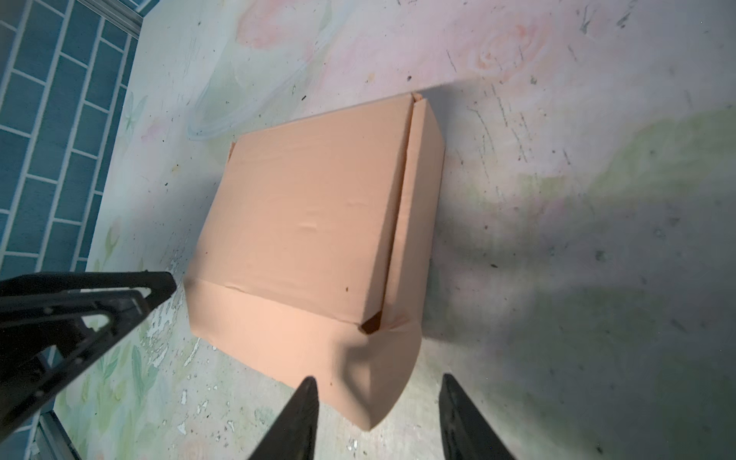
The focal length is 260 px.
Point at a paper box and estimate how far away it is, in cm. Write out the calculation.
Location: (305, 280)
Edge pixels: (277, 379), (381, 100)
Size in the image = sqrt((381 - 277)^2 + (379 - 100)^2) = 298 px
Real size ≈ 14.1 cm
Distance from the camera = focal length * real size / size in the image = 260 * 14.1 / 298 = 12.3 cm
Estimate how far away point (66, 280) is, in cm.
17.3
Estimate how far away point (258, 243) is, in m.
0.144
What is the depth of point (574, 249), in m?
0.116
